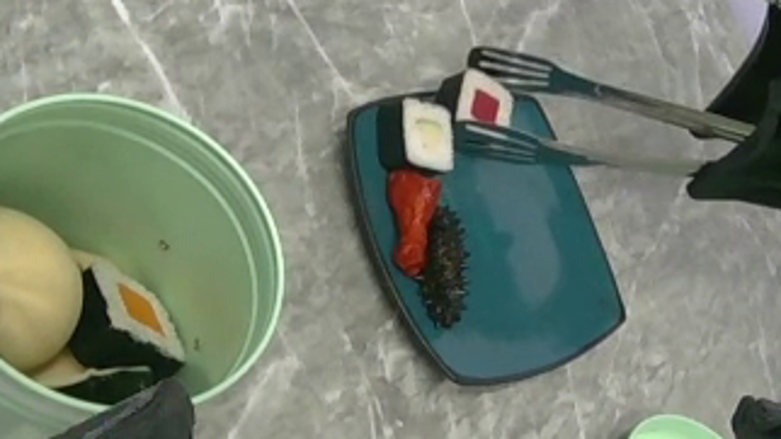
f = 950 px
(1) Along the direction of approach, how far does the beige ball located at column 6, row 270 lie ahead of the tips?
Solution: About 120 millimetres.
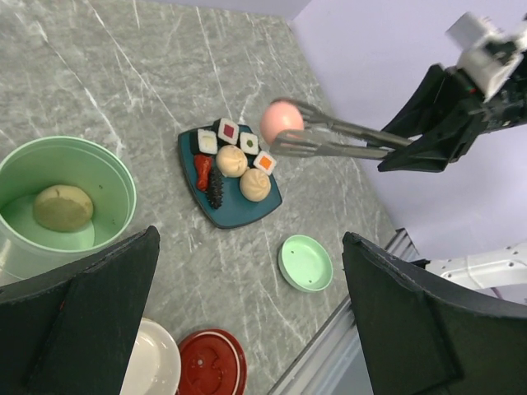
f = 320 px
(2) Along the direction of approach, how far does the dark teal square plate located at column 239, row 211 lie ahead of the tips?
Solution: About 256 millimetres.
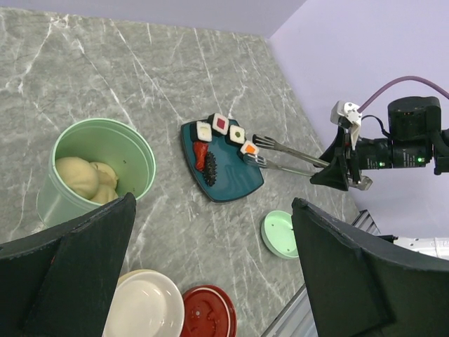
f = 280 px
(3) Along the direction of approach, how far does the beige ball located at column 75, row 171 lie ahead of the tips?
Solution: About 115 millimetres.
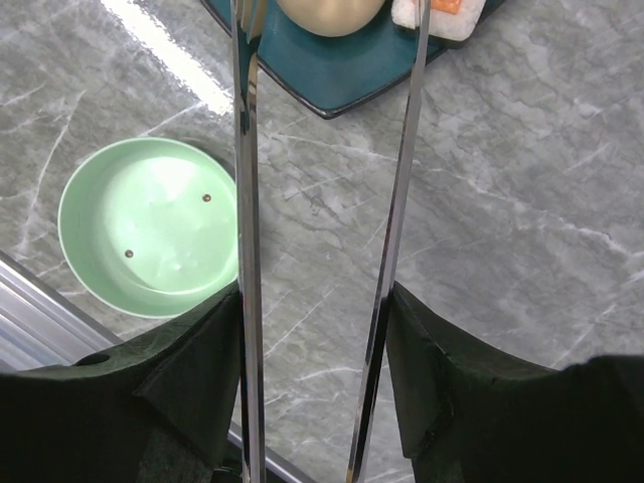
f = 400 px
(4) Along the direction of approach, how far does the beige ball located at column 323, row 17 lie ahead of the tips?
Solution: About 115 millimetres.
